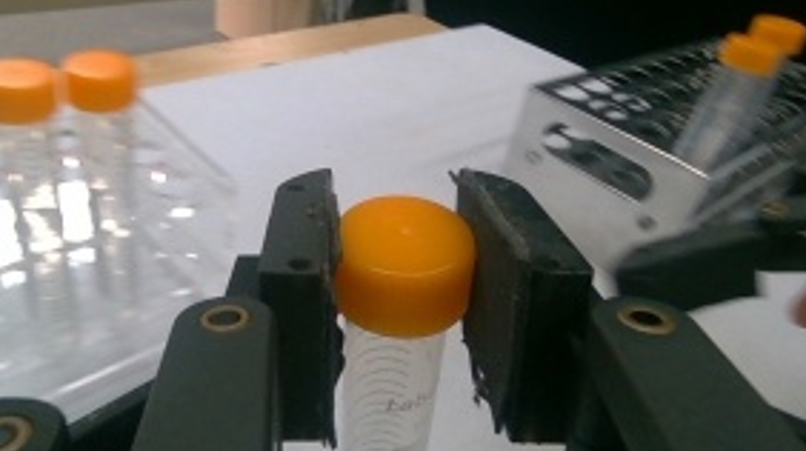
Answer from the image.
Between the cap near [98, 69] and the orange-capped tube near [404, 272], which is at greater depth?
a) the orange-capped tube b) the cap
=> b) the cap
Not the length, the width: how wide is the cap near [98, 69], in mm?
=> 20 mm
